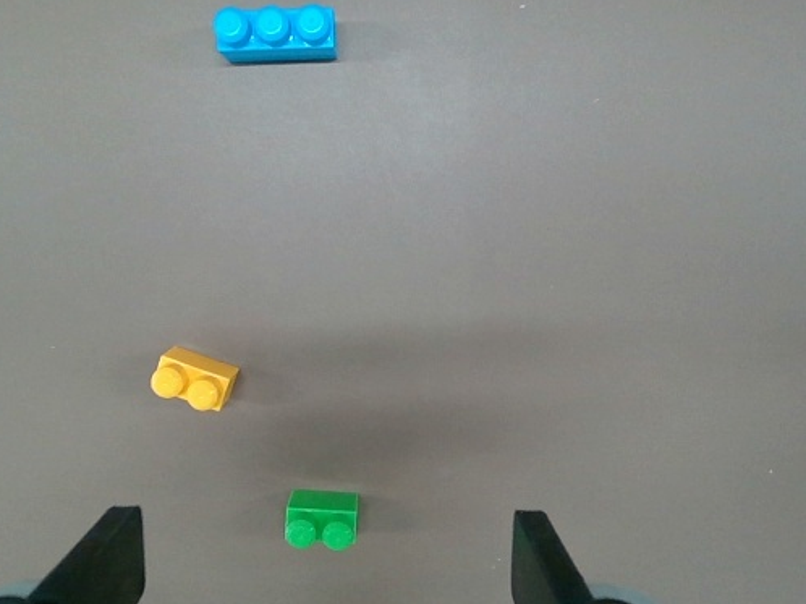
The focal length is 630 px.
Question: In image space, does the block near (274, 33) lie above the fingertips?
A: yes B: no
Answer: A: yes

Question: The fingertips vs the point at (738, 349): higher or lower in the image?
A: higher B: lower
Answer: B: lower

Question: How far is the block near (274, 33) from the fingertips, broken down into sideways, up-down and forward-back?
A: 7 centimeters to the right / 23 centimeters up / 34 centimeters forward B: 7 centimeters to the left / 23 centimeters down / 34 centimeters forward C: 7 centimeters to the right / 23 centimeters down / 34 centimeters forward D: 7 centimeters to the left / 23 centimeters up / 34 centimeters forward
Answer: D: 7 centimeters to the left / 23 centimeters up / 34 centimeters forward

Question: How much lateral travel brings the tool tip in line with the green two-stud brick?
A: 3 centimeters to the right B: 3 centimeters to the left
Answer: B: 3 centimeters to the left

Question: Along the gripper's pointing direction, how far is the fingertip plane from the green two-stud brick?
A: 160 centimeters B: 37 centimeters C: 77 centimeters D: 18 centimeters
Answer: B: 37 centimeters

